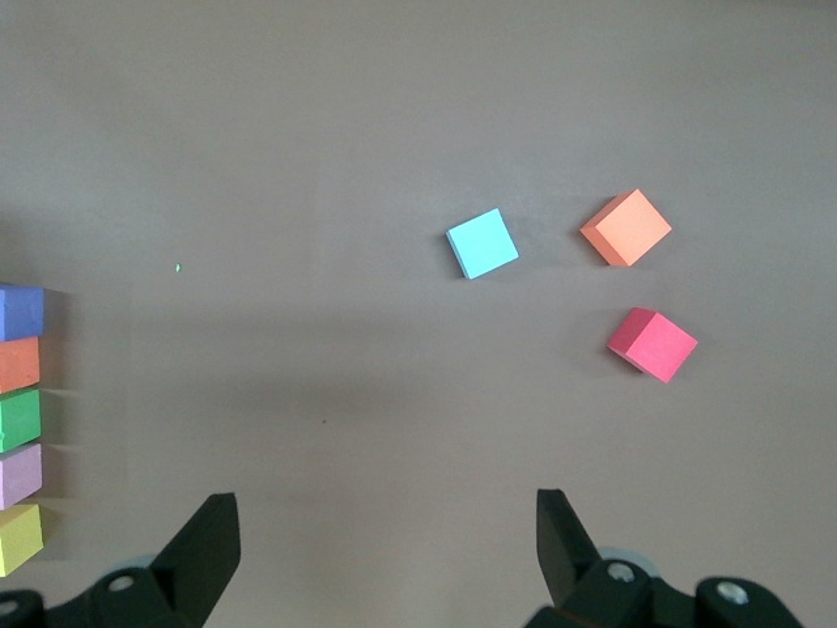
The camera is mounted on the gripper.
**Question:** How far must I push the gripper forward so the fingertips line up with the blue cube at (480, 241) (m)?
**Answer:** approx. 0.407 m

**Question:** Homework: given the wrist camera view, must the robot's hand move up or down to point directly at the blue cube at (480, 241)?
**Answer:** up

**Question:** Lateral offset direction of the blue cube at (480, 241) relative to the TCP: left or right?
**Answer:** right

